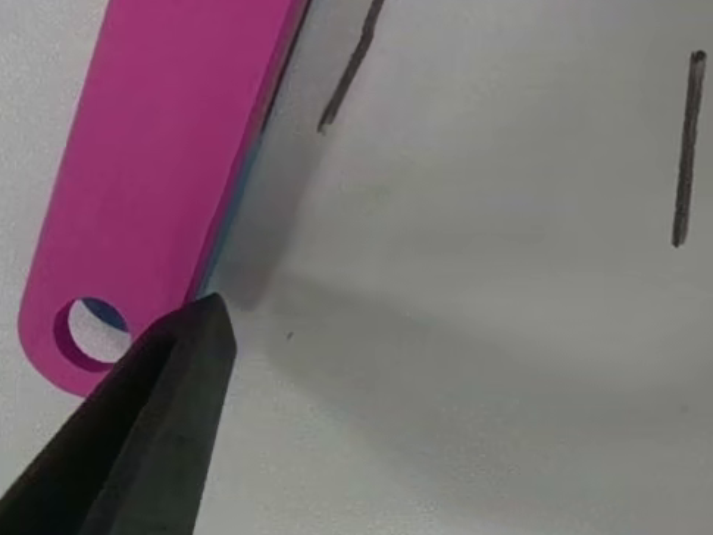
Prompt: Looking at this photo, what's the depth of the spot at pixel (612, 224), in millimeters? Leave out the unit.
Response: 124

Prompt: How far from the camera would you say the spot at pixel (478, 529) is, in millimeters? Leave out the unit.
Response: 136

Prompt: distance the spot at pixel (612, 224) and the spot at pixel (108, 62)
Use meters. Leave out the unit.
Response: 0.065

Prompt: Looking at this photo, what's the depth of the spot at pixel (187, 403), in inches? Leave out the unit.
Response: 4.3

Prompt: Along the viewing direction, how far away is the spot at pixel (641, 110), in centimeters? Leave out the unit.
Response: 12.1

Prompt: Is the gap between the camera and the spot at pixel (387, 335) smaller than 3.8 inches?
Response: No.

